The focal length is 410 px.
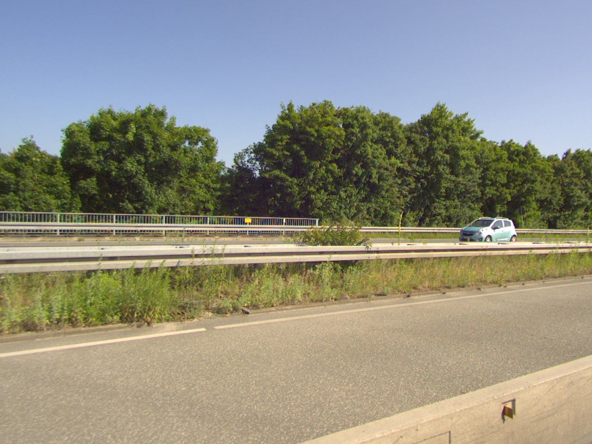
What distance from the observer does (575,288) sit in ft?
31.8

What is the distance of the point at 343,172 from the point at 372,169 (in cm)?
486

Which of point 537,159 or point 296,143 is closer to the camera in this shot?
point 296,143

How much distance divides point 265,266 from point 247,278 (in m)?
0.50

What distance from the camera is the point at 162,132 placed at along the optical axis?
23993 millimetres

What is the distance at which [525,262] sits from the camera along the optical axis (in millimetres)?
11466

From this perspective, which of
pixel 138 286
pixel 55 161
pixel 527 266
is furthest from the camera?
pixel 55 161

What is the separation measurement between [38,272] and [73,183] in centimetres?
2216

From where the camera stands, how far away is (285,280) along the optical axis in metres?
8.36

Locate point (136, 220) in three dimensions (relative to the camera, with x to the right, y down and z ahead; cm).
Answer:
(-875, -7, 2211)

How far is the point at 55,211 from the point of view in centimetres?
1886

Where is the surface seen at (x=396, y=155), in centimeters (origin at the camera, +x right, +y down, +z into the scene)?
(817, -515, 3291)

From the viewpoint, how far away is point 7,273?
562 cm

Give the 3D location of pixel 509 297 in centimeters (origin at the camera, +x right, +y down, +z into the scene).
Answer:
(429, 146, 820)

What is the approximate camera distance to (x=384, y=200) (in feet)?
106

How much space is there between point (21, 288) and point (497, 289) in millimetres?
9292

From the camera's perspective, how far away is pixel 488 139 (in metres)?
40.9

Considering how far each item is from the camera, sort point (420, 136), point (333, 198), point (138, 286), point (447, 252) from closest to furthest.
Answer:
point (138, 286)
point (447, 252)
point (333, 198)
point (420, 136)

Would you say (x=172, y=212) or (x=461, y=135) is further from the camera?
(x=461, y=135)

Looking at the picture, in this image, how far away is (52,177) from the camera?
69.4ft

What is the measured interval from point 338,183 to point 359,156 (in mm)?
4516

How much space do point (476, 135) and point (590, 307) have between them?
3201 centimetres

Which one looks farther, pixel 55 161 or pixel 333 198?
pixel 333 198
